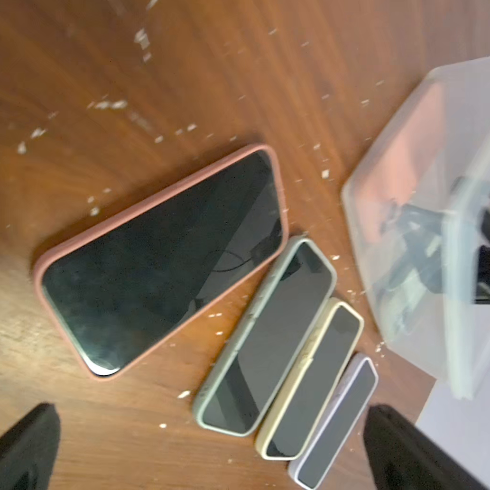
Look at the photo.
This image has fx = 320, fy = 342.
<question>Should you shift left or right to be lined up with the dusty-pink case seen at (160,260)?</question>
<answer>Left.</answer>
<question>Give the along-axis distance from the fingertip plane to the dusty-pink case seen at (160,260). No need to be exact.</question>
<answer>0.08 m.</answer>
